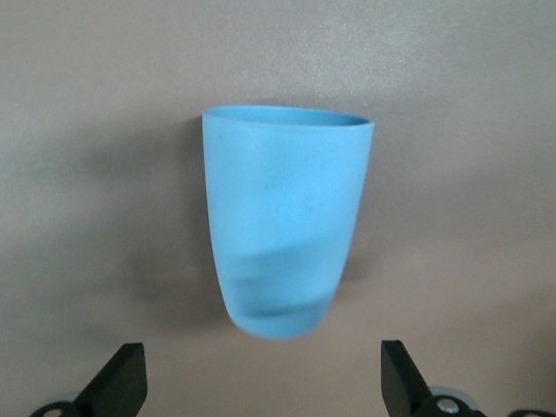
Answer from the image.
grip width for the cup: 0.07m.
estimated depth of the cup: 0.16m.
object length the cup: 0.11m.
